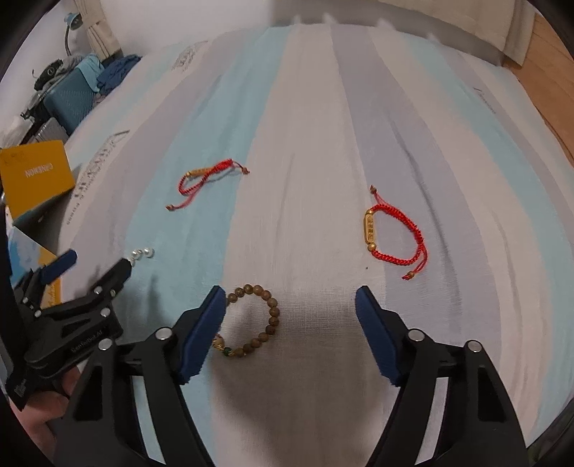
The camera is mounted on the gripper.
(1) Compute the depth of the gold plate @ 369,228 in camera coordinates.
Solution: Close to 203 mm.
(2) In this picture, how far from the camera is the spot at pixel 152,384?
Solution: Roughly 46 mm.
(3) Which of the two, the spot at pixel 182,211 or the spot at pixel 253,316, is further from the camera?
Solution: The spot at pixel 182,211 lies farther out.
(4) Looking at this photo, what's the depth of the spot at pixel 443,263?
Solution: 183 mm.
